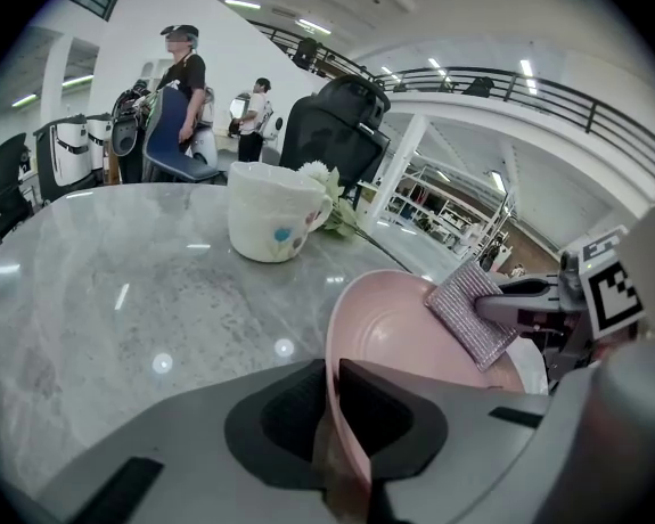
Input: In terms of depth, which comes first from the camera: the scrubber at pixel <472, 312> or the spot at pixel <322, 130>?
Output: The scrubber at pixel <472, 312>
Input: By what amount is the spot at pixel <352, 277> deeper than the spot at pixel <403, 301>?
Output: 37 mm
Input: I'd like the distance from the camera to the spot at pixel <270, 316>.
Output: 134 mm
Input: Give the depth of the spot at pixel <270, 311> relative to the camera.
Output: 138 mm
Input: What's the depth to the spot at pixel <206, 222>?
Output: 207 mm
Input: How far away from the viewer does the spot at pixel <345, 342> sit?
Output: 129 mm
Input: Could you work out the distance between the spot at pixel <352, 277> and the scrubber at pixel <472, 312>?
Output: 163 mm
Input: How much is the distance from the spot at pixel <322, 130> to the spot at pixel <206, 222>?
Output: 529 mm
